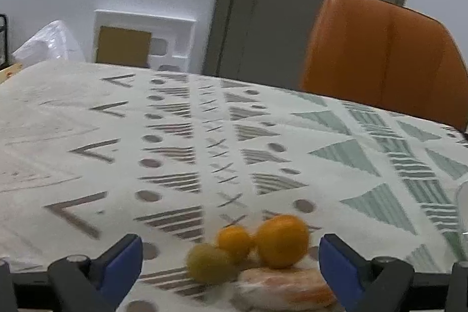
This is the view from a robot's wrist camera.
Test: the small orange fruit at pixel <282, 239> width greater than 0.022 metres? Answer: yes
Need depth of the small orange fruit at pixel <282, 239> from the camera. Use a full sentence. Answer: From the lens, the small orange fruit at pixel <282, 239> is about 23.1 centimetres away.
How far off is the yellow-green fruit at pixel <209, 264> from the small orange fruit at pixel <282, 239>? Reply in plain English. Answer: Straight-line distance, the small orange fruit at pixel <282, 239> to the yellow-green fruit at pixel <209, 264>: 4.9 centimetres.
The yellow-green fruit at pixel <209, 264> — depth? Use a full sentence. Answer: The yellow-green fruit at pixel <209, 264> lies at roughly 21.6 centimetres from the camera.
